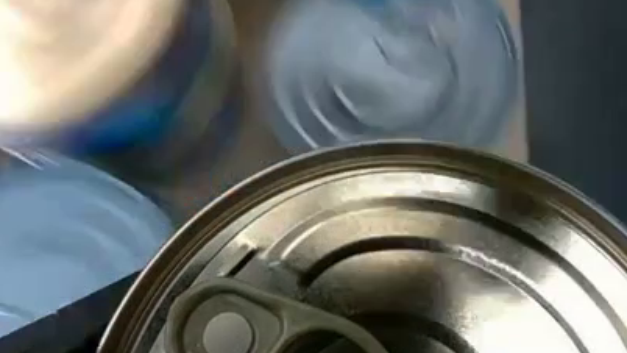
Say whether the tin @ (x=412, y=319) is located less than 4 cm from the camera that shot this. nope
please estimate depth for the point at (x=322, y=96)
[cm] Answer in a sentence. Seen from the camera, the point at (x=322, y=96) lies at a depth of 16.2 cm.
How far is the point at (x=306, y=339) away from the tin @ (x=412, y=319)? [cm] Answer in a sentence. The point at (x=306, y=339) and the tin @ (x=412, y=319) are 1.7 cm apart.
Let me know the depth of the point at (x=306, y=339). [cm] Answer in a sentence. The point at (x=306, y=339) is at a depth of 7.2 cm.
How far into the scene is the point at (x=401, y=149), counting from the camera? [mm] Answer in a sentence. The point at (x=401, y=149) lies at roughly 75 mm from the camera.
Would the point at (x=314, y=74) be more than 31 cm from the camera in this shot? nope
